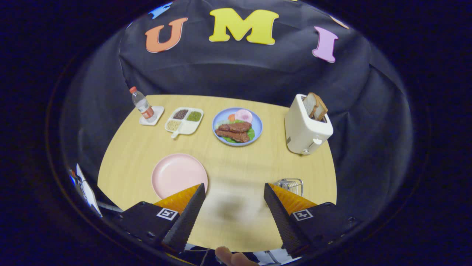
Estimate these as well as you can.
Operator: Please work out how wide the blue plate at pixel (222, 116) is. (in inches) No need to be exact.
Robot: around 8 in
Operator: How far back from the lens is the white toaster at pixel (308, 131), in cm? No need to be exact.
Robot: around 32 cm
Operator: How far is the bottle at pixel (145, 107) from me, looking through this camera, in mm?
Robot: around 398 mm
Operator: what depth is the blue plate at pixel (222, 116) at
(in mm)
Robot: around 518 mm
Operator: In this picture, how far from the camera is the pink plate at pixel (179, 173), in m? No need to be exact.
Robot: around 0.35 m
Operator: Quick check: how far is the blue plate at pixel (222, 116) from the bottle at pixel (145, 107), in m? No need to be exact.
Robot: around 0.38 m
